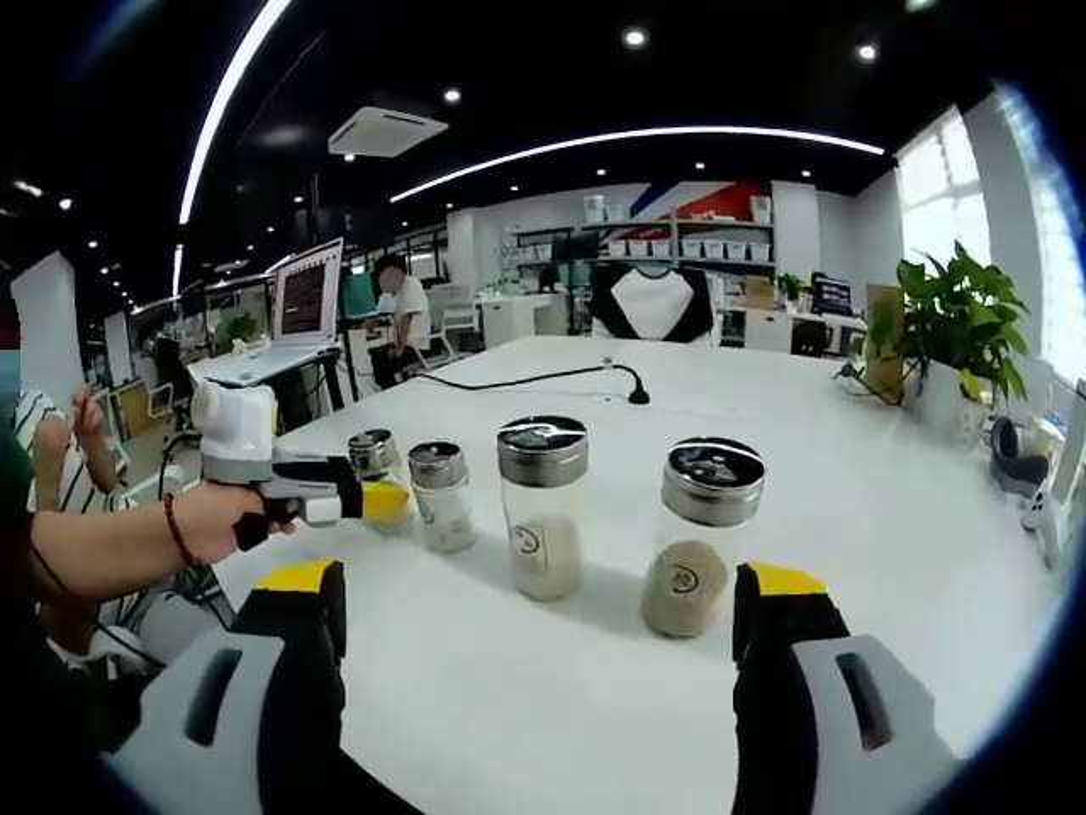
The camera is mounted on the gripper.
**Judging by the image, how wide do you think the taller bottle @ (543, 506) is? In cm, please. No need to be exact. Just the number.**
4

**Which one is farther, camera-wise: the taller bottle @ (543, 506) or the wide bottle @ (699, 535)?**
taller bottle

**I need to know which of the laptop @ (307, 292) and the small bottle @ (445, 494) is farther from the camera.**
laptop

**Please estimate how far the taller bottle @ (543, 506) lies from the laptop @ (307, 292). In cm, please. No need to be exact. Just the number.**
82

